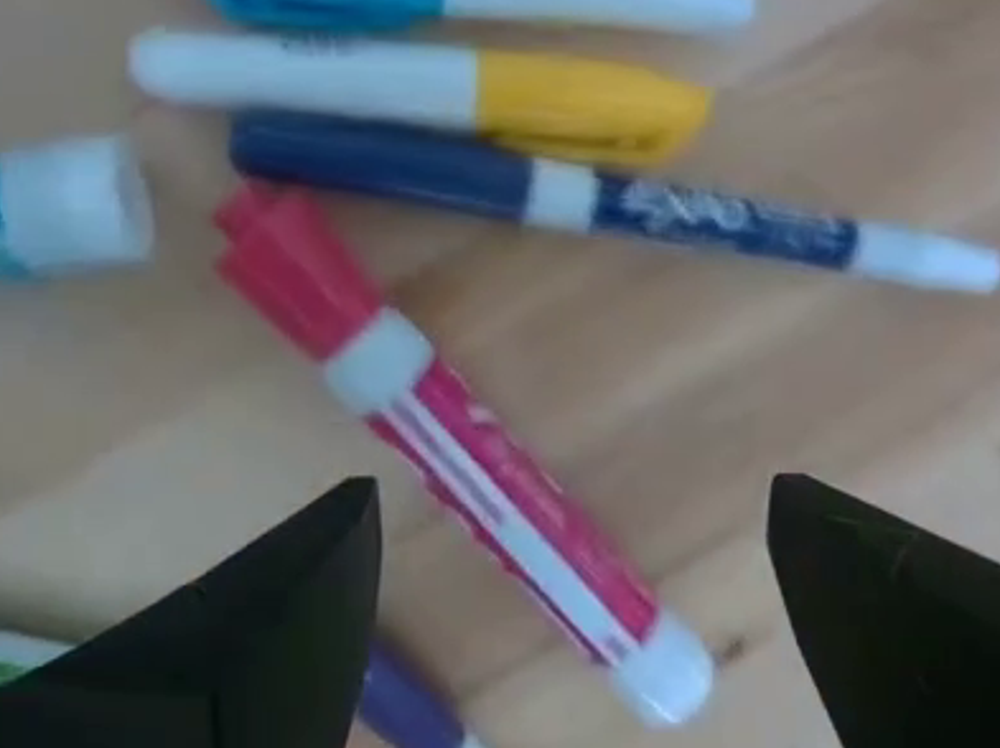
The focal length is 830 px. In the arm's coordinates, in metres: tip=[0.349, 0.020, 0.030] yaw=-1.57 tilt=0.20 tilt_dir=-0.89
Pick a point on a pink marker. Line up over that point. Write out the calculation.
Pink marker: at (451, 446)
Going straight down, the gripper lands at: (516, 403)
Error right in the image: about -0.013 m
Error up in the image: about -0.002 m
Image right, in the arm's axes = (cos(yaw), sin(yaw)) = (cos(-1.57), sin(-1.57)) = (0.001, -1.000)
Image up, in the arm's axes = (-sin(yaw), cos(yaw)) = (1.000, 0.001)
Move = error right * image right + error up * image up = -0.013 * (0.001, -1.000) + (-0.002) * (1.000, 0.001) = (-0.002, 0.013) m
Target = tip + move = (0.349, 0.020) + (-0.002, 0.013) = (0.347, 0.033) m
Distance to move = sqrt((-0.002)^2 + 0.013^2) = 0.013 m
Already lined up (within 0.02 m)? 0.013 < 0.02, so yes
